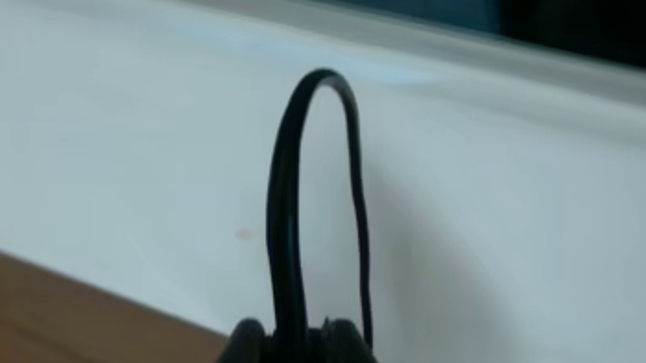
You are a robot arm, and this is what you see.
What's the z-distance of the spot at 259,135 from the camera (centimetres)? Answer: 47 centimetres, roughly.
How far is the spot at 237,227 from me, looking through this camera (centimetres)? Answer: The camera is 54 centimetres from the spot at 237,227.
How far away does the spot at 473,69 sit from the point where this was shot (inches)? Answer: Its depth is about 15 inches.
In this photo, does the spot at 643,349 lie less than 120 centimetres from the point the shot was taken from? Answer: Yep
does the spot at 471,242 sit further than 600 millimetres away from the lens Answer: Nope
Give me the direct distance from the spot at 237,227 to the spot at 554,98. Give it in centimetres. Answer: I get 29 centimetres.
